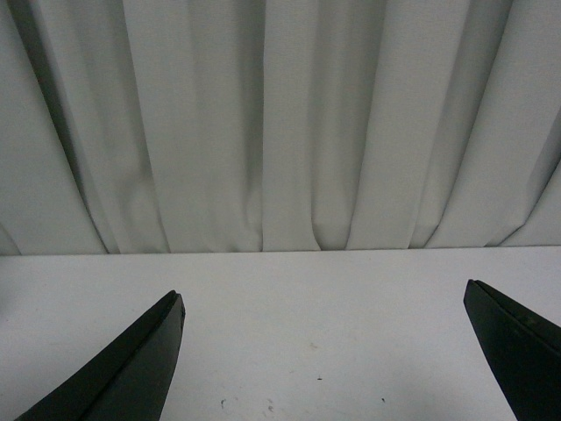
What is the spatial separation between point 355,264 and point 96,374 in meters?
0.47

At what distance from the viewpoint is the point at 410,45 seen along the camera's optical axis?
13.85 inches

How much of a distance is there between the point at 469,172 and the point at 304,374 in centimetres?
31.8

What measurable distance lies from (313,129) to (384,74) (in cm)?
9.8

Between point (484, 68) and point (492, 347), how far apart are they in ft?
1.32

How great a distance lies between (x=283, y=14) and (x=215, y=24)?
0.230ft

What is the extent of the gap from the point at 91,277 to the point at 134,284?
0.228 feet

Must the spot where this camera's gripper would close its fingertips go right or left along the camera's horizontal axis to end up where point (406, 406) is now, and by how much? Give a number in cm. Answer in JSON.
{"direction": "right", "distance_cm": 11.2}

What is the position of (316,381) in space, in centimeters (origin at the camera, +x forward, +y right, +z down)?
(35.4, 3.7, 17.0)

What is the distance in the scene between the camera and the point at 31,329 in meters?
0.42

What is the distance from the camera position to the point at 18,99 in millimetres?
393

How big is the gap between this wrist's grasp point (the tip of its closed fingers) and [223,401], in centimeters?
29.2

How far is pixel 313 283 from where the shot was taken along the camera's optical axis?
0.48 m

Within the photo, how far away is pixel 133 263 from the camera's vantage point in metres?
0.52

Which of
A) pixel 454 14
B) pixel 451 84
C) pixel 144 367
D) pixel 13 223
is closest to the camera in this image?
pixel 144 367

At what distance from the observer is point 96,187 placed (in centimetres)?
45.5

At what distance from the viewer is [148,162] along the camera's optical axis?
1.468 feet

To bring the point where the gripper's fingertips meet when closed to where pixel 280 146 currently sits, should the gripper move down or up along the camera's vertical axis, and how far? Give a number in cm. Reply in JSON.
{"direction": "up", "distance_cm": 10.4}

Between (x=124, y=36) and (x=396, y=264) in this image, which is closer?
(x=124, y=36)

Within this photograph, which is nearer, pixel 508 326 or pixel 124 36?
pixel 508 326

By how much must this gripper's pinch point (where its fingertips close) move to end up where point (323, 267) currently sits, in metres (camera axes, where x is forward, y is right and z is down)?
(0.409, 0.055, 0.054)

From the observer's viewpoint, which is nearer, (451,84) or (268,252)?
(451,84)

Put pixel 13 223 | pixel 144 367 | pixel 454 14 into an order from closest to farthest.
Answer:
1. pixel 144 367
2. pixel 454 14
3. pixel 13 223

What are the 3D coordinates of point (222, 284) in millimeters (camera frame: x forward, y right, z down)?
(479, -80, 96)

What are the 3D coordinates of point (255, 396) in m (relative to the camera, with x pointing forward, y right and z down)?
(0.341, -0.025, 0.178)

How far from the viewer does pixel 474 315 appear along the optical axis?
0.10 meters

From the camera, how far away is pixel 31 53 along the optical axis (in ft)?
1.29
